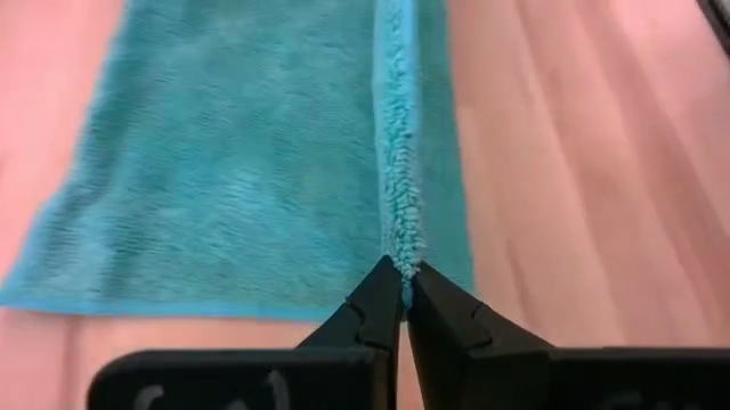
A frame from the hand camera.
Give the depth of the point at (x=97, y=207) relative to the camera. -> The point at (x=97, y=207) has a depth from the camera of 6.3in.
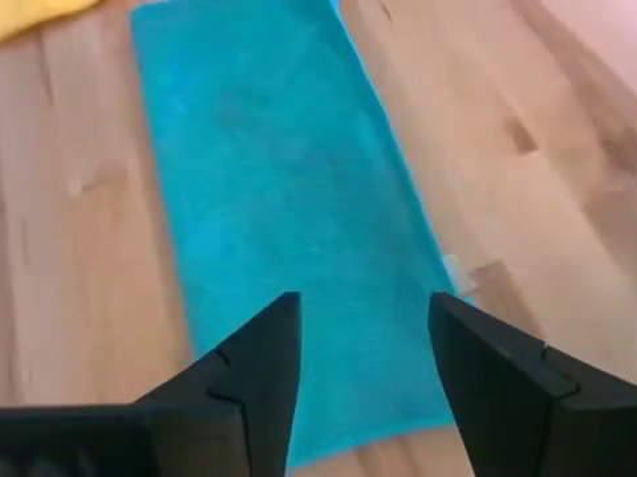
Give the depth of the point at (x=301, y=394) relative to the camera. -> The point at (x=301, y=394) has a depth from the camera of 8.3in.
